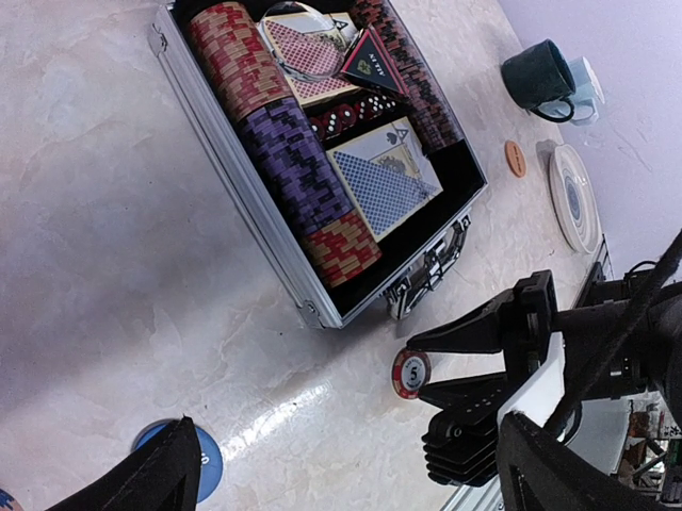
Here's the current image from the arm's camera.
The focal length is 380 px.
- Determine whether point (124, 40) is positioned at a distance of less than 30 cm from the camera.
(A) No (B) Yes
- B
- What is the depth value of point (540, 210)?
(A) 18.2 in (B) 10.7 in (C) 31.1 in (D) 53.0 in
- A
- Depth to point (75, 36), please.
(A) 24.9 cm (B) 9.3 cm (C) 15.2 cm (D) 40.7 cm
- C
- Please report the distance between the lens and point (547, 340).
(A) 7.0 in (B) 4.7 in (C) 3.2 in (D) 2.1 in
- A
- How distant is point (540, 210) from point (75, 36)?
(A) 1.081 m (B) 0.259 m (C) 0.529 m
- C
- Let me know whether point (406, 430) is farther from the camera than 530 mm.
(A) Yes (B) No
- B
